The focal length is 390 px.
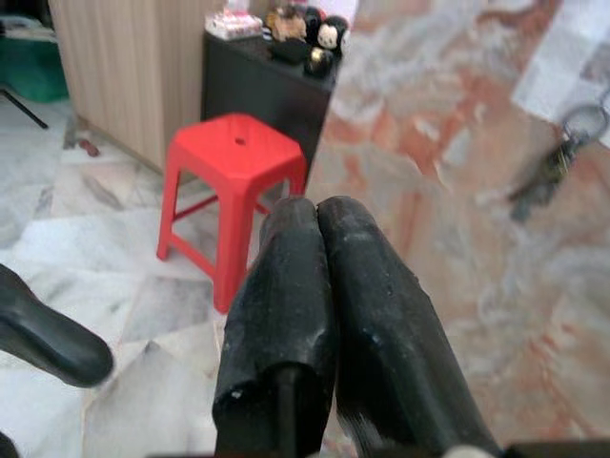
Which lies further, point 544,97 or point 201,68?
point 201,68

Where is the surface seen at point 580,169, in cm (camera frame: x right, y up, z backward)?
(20.7, 4.0, -28.3)

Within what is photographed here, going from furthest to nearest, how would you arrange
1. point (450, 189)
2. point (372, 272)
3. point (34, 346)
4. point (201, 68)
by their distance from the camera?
1. point (201, 68)
2. point (450, 189)
3. point (34, 346)
4. point (372, 272)

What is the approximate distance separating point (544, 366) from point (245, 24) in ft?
3.353

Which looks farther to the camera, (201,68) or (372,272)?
(201,68)

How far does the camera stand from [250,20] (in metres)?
1.056

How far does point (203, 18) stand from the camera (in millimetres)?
1023

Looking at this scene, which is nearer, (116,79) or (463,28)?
(463,28)

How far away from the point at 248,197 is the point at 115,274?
1.634ft

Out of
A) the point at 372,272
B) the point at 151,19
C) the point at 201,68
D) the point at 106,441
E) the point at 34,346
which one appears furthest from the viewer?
the point at 201,68

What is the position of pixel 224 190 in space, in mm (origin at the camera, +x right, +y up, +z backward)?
(-160, 66, -789)

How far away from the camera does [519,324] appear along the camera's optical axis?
1.165 feet

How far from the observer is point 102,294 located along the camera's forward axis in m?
0.979

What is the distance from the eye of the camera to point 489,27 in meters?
0.285

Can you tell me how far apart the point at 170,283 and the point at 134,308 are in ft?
0.353

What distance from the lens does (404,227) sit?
390 mm

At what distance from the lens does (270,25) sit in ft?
3.666

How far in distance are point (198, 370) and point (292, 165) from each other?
20.00 inches

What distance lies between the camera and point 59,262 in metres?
1.039

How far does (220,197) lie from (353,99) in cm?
49.2

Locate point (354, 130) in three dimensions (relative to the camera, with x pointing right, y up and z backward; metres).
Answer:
(0.051, 0.092, -0.381)

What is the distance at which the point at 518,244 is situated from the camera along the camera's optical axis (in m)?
0.330

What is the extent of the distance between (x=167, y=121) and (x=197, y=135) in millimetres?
321
